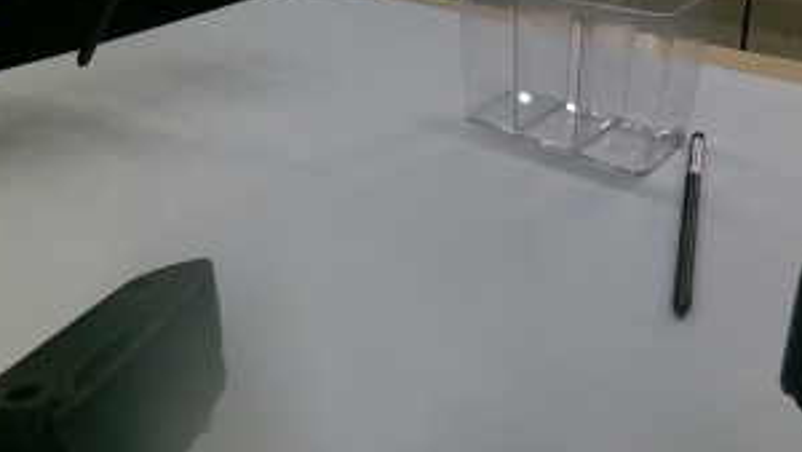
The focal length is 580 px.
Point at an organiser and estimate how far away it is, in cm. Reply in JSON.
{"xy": [584, 9], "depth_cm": 28.0}
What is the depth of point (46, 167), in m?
0.361
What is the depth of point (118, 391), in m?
0.062
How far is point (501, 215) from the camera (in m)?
0.291
